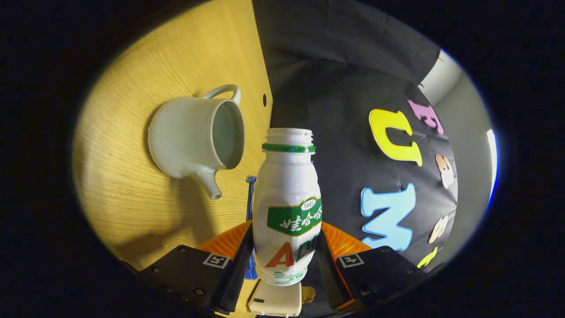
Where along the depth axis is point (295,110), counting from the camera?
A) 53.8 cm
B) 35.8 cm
A

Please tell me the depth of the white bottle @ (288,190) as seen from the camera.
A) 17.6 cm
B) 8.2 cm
B

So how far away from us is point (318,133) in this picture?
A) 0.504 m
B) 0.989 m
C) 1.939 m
A

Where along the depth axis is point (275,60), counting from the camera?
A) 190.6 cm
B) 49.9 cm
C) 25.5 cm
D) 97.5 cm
B

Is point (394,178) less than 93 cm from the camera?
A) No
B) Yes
B

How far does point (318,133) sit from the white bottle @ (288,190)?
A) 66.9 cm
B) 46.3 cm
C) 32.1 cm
B

